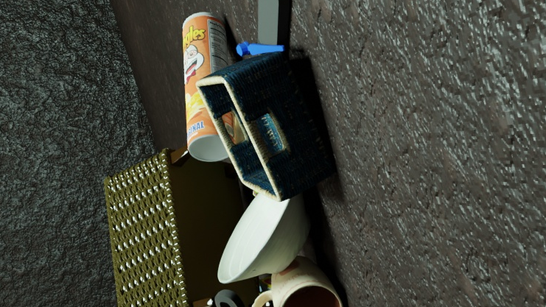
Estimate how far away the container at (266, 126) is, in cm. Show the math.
Edges: (237, 61), (301, 193)
Actual size: about 16.7 cm
Apparent size = sqrt((301 - 237)^2 + (193 - 61)^2) = 147 px
Focal length: about 680 px
Depth = focal length * actual size / apparent size = 680 * 16.7 / 147 = 77.3 cm
